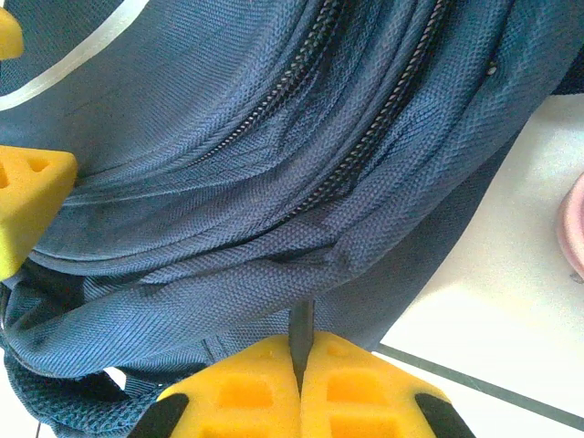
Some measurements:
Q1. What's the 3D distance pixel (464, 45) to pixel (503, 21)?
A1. 0.9 cm

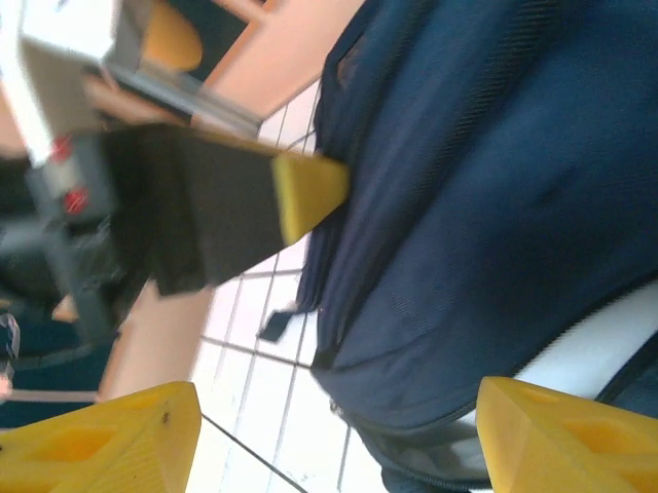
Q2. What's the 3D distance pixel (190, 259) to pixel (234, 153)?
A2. 4.4 cm

